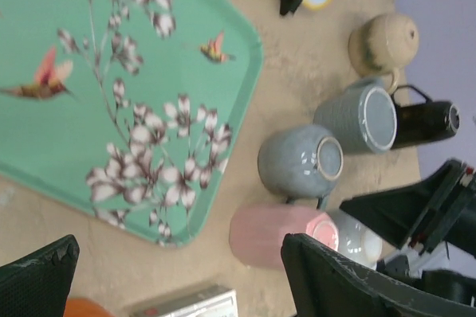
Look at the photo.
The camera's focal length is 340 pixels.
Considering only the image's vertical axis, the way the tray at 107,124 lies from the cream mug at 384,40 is down.
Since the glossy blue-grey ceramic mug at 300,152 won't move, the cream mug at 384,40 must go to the left in the image to meet it.
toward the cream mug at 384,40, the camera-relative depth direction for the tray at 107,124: farther
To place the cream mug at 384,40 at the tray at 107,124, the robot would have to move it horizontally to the left in the image.
